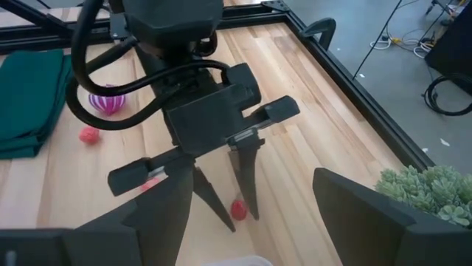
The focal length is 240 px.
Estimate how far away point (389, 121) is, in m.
0.418
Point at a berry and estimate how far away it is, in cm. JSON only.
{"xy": [239, 210], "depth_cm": 30.9}
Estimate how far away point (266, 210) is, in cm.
32.2
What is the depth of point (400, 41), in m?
2.207
